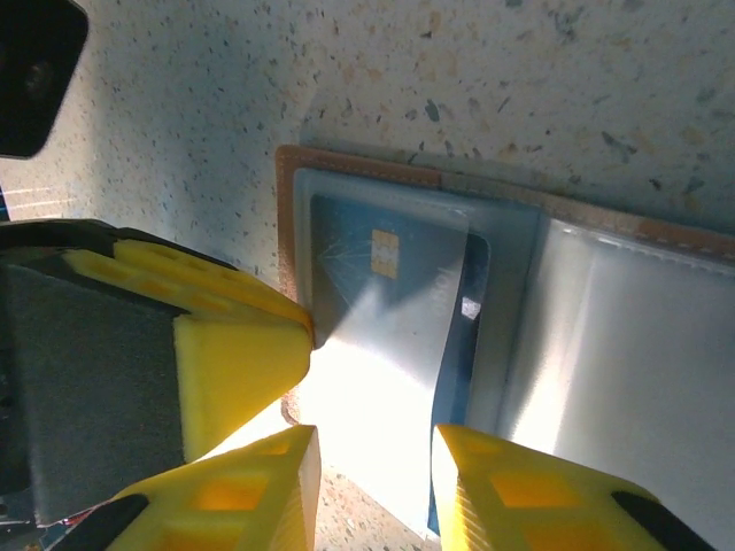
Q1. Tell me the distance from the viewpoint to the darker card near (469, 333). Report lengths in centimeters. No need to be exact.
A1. 11cm.

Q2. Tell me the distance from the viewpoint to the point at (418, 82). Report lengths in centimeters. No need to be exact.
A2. 10cm.

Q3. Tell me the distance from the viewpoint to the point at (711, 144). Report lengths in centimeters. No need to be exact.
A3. 7cm.

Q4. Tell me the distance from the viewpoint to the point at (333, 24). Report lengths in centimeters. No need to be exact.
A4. 11cm.

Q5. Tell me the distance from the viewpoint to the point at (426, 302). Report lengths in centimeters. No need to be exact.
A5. 11cm.

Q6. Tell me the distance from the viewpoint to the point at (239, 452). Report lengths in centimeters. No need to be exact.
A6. 8cm.

